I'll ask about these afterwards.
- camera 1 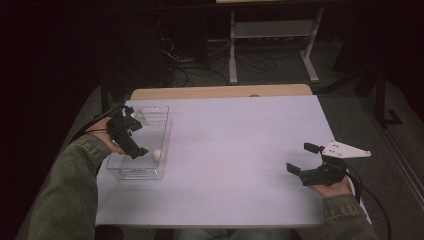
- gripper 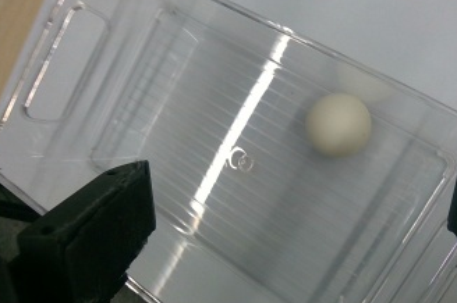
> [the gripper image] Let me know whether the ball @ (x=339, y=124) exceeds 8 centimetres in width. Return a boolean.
False
